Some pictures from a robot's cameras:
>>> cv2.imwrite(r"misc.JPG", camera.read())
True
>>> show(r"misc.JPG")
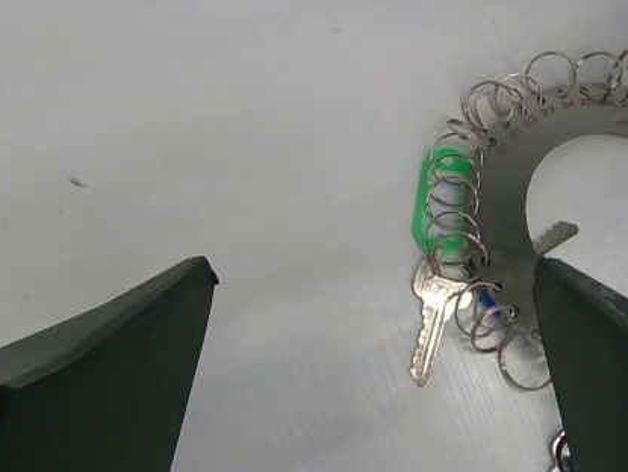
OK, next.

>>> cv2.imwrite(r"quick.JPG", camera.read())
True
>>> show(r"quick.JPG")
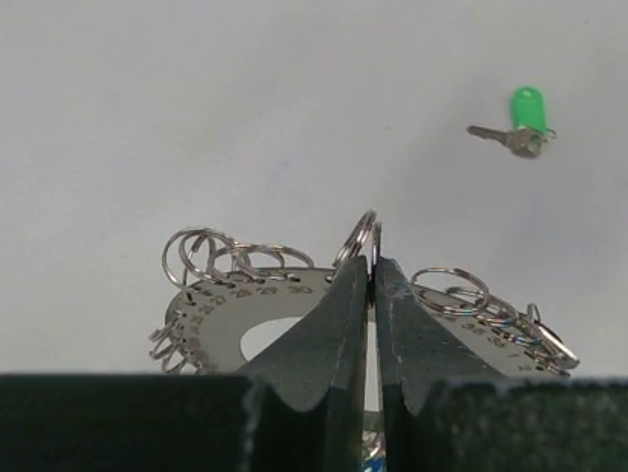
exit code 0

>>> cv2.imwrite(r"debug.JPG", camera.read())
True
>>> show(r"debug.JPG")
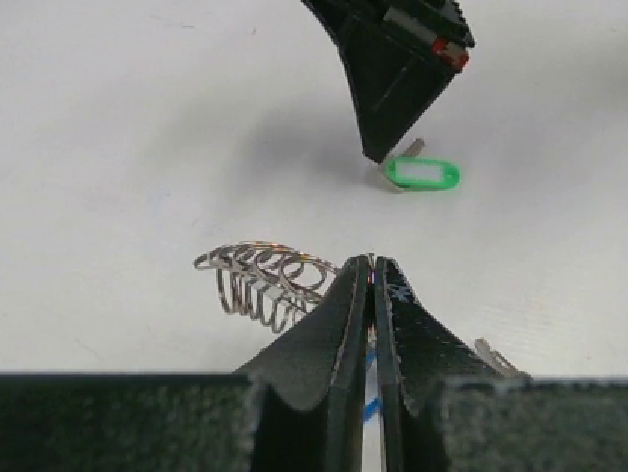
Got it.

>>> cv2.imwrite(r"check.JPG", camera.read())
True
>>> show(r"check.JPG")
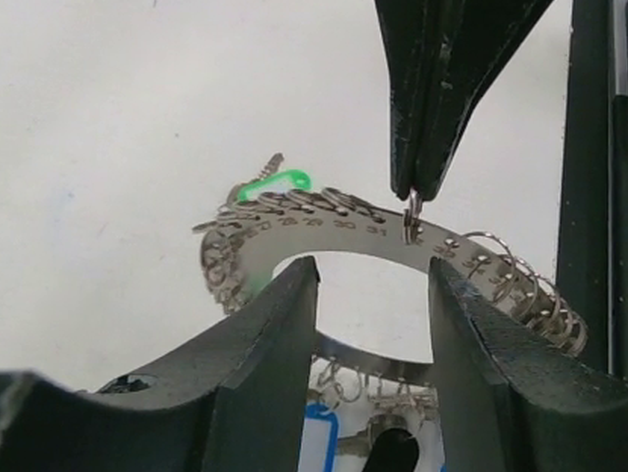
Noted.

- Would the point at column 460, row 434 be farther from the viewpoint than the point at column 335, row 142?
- No.
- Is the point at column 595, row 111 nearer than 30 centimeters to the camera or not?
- No.
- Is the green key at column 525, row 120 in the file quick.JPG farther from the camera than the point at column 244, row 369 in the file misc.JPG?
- Yes.
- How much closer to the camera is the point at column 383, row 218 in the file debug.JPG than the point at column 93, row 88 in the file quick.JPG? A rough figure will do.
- 9 centimeters.
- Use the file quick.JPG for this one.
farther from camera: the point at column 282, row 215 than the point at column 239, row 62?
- No.
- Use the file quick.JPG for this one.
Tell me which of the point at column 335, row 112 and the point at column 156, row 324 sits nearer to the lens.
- The point at column 156, row 324.
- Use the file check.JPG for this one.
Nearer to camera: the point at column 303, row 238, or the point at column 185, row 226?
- The point at column 303, row 238.
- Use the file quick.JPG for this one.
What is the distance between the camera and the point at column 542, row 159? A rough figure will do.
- 39 centimeters.
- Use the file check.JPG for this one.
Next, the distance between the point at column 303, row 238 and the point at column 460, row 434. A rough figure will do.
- 8 centimeters.
